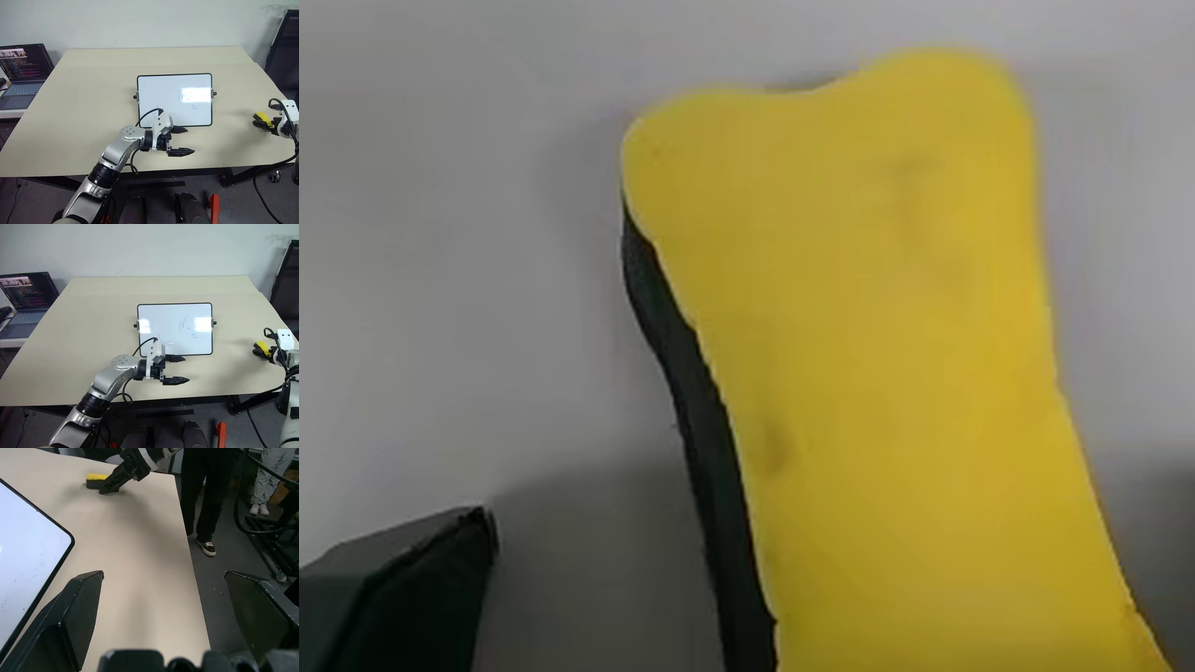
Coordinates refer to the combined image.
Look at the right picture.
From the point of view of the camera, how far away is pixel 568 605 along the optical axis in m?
0.106

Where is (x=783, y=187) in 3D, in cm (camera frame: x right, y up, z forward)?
(0.3, 1.2, 10.0)

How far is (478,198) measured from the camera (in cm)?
11.8

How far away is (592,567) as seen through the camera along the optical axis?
0.108m

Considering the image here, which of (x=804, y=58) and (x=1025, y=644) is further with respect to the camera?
(x=804, y=58)

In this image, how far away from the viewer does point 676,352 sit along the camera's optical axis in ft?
0.339

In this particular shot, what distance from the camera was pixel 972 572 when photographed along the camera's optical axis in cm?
9.0

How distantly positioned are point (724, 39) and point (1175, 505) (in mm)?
65

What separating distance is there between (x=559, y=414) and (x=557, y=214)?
2.1 centimetres

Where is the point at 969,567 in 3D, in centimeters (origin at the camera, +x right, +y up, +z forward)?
(1.7, -1.8, 9.0)

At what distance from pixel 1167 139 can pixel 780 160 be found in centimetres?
4.6

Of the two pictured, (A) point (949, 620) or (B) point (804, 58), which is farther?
(B) point (804, 58)

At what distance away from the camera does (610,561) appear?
10.8 cm

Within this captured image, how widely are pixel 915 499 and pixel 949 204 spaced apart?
1.02 inches

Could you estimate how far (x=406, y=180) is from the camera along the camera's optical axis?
0.119m

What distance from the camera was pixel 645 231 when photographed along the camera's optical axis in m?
0.099
